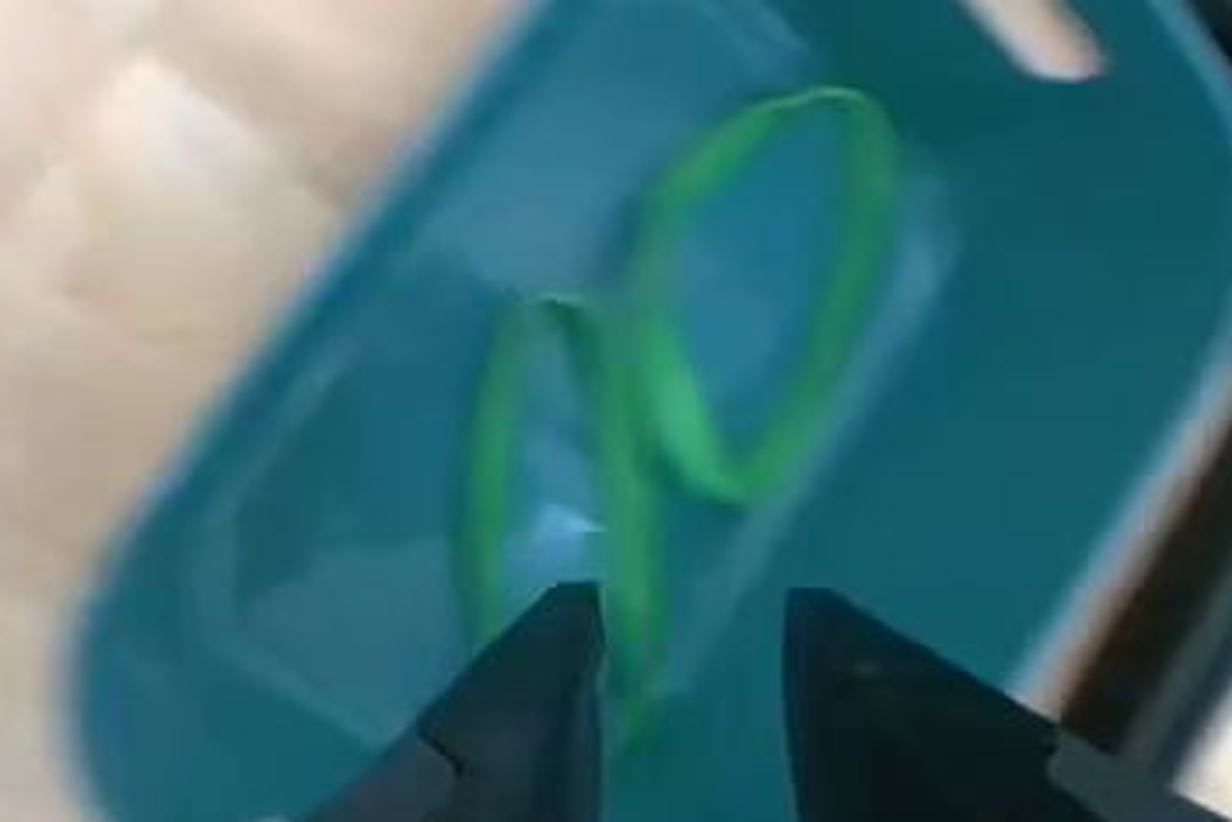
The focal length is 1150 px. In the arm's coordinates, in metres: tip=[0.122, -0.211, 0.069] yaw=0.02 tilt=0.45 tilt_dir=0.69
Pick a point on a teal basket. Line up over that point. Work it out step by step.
Teal basket: at (1111, 330)
Going straight down, the gripper lands at: (488, 515)
Error right in the image ≈ 0.086 m
Error up in the image ≈ 0.030 m
Image right, in the arm's axes = (cos(yaw), sin(yaw)) = (cos(0.02), sin(0.02)) = (1.000, 0.020)
Image up, in the arm's axes = (-sin(yaw), cos(yaw)) = (-0.020, 1.000)
Move = error right * image right + error up * image up = 0.086 * (1.000, 0.020) + 0.030 * (-0.020, 1.000) = (0.085, 0.032) m
New position = tip + move = (0.122, -0.211) + (0.085, 0.032) = (0.207, -0.179) m
Distance to move = sqrt(0.085^2 + 0.032^2) = 0.091 m
Lined up to begin with (within 0.02 m)? 0.091 >= 0.02, so no
